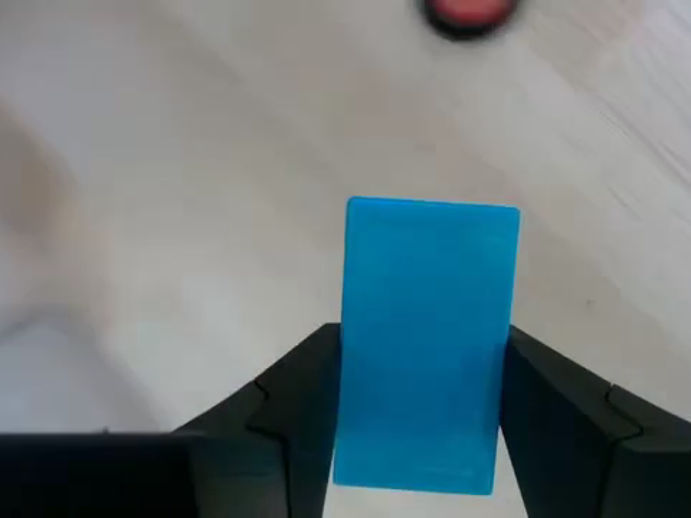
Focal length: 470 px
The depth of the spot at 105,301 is 9.0 in.
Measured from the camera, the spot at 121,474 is 1.4 in away.
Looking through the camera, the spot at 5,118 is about 9.5 in away.
